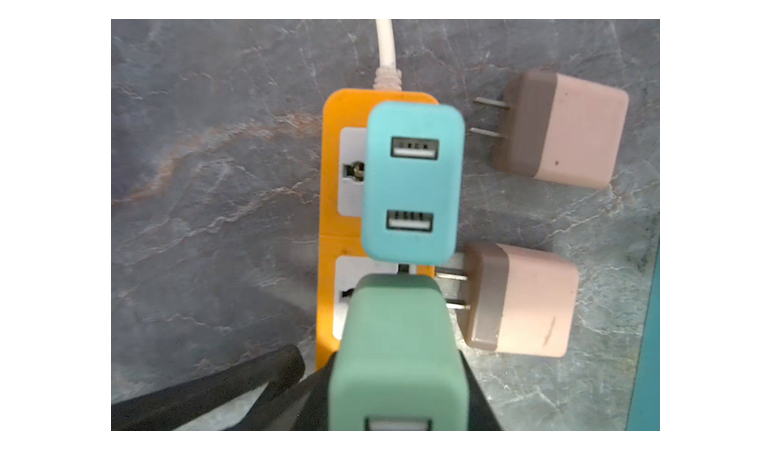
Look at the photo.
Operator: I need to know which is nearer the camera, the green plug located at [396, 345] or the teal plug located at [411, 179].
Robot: The green plug
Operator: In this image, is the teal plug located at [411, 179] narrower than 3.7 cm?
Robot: Yes
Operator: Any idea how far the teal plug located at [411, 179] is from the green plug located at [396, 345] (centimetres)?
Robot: About 3.8 cm
